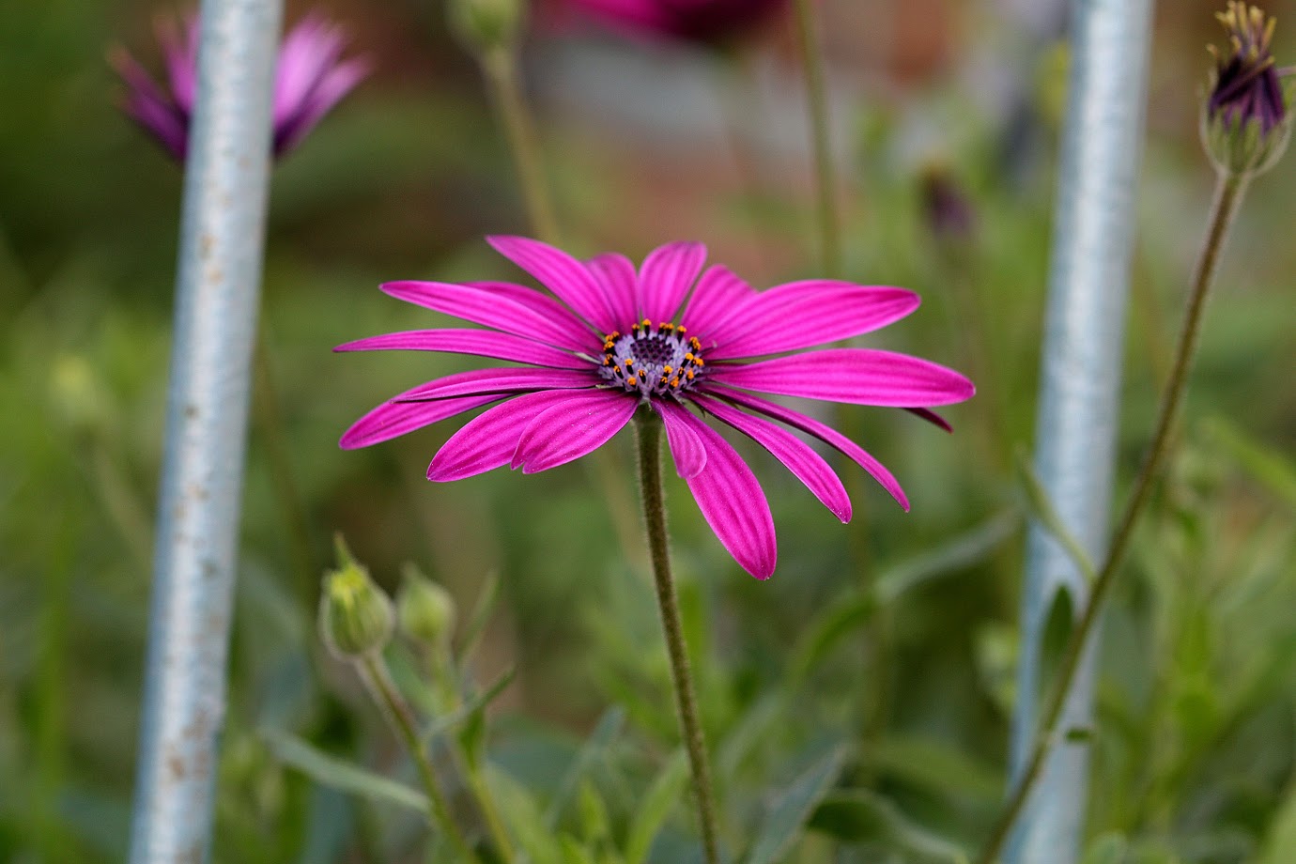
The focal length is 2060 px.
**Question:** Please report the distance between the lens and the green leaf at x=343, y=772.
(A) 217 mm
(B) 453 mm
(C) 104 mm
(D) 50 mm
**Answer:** (A) 217 mm

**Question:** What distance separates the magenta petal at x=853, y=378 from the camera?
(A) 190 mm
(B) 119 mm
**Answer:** (A) 190 mm

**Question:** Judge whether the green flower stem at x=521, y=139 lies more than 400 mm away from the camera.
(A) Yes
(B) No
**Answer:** (B) No

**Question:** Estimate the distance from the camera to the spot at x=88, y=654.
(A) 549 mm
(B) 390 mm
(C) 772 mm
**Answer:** (B) 390 mm

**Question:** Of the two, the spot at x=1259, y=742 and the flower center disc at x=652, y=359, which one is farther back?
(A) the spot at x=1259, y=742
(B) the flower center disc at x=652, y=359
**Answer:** (A) the spot at x=1259, y=742

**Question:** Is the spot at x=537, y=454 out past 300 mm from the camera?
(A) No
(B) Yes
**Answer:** (A) No

